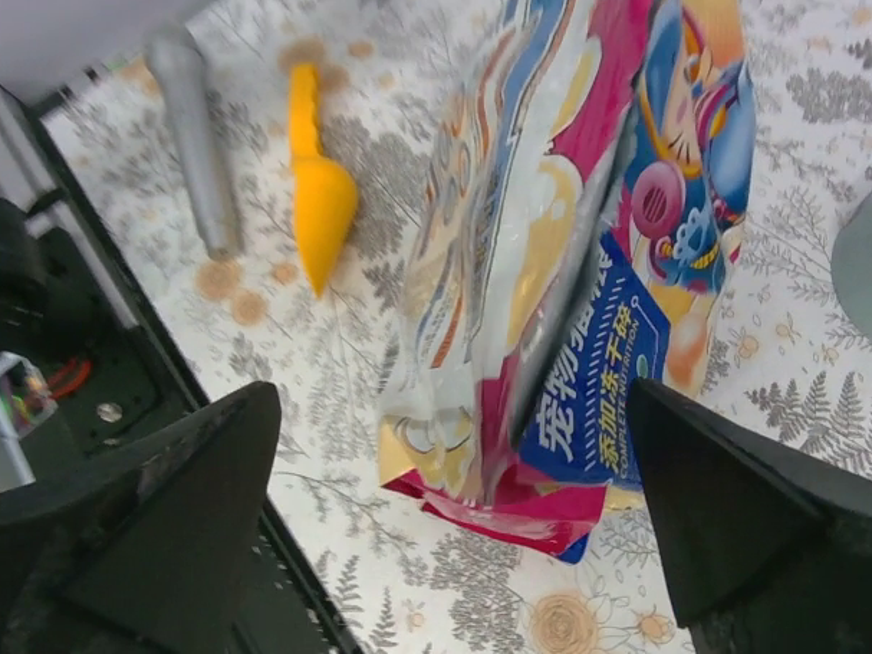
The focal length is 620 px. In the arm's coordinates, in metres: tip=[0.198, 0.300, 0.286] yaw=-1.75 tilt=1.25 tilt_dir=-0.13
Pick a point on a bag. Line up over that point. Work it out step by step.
Bag: pixel (573, 255)
Where the gripper would land: (518, 496)
Gap right in the image ~ 0.033 m
Gap up in the image ~ 0.044 m
Image right, in the arm's axes = (cos(yaw), sin(yaw)) = (cos(-1.75), sin(-1.75)) = (-0.178, -0.984)
Image up, in the arm's axes = (-sin(yaw), cos(yaw)) = (0.984, -0.178)
Move = gap right * image right + gap up * image up = 0.033 * (-0.178, -0.984) + 0.044 * (0.984, -0.178) = (0.037, -0.040) m
Goal = tip + move = (0.198, 0.300) + (0.037, -0.040) = (0.235, 0.260) m
Length of the move = sqrt(0.037**2 + (-0.040)**2) = 0.054 m
Lined up before the move (within 0.02 m)? 0.054 >= 0.02, so no
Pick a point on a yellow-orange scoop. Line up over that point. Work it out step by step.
Yellow-orange scoop: pixel (325, 187)
Where the gripper would land: (518, 496)
Gap right in the image ~ -0.128 m
Gap up in the image ~ 0.214 m
Image right, in the arm's axes = (cos(yaw), sin(yaw)) = (cos(-1.75), sin(-1.75)) = (-0.178, -0.984)
Image up, in the arm's axes = (-sin(yaw), cos(yaw)) = (0.984, -0.178)
Move = gap right * image right + gap up * image up = -0.128 * (-0.178, -0.984) + 0.214 * (0.984, -0.178) = (0.233, 0.088) m
Goal = tip + move = (0.198, 0.300) + (0.233, 0.088) = (0.431, 0.388) m
Length of the move = sqrt(0.233**2 + 0.088**2) = 0.249 m
Lined up before the move (within 0.02 m)? 0.249 >= 0.02, so no
